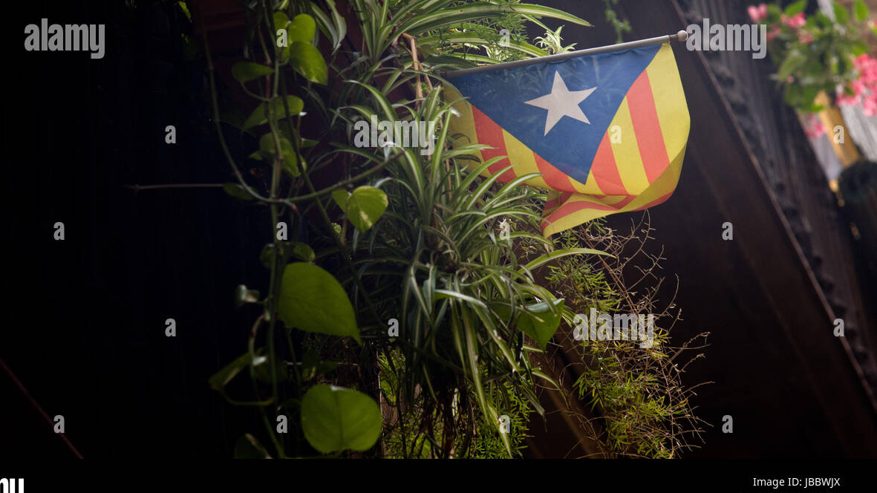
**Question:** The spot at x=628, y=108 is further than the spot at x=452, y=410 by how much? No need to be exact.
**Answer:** 19 centimetres

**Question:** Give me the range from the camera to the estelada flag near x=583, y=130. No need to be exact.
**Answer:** 138 centimetres

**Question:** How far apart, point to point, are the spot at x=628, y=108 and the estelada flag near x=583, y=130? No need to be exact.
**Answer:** 9 centimetres

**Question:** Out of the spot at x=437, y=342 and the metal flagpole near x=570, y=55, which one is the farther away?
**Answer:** the metal flagpole near x=570, y=55

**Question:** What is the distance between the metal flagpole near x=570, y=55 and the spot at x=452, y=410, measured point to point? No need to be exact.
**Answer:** 63 centimetres

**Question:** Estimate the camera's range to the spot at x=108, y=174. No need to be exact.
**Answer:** 119 centimetres

